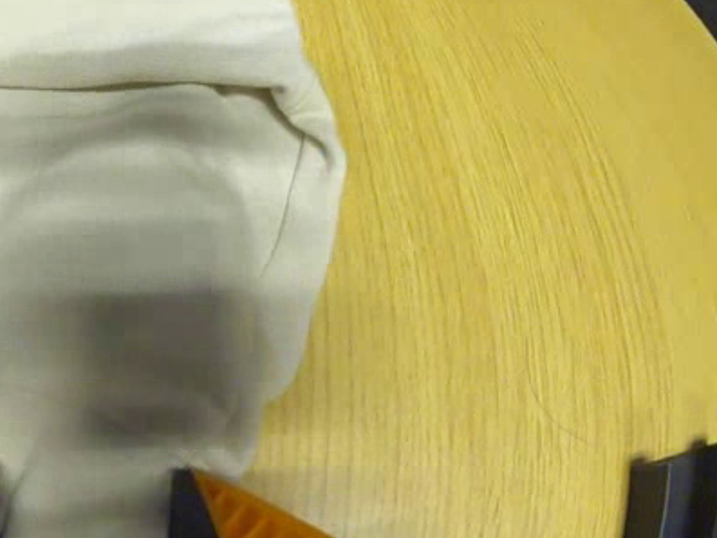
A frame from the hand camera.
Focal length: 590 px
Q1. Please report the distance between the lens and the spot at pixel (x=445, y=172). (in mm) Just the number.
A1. 208

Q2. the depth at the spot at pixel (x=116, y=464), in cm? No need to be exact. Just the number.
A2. 13

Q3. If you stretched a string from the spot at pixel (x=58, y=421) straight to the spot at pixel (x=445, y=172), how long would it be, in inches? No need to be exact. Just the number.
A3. 6

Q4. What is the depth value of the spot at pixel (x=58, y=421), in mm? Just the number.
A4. 127

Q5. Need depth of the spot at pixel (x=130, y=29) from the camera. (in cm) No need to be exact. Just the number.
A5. 19

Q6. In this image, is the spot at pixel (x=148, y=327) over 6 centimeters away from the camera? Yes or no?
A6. Yes

